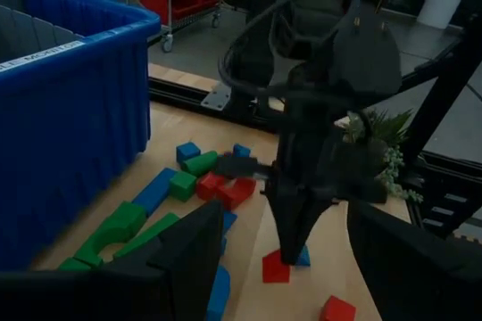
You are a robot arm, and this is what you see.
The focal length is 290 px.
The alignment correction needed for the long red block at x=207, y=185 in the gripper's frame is 9 cm to the left and 12 cm down.
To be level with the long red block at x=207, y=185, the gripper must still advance 30 cm.
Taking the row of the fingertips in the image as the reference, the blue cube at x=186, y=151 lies above it.
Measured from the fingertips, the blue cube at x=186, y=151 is 39 cm away.
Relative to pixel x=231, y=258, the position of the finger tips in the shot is higher.
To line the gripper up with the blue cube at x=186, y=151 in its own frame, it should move 13 cm to the left and 9 cm down.
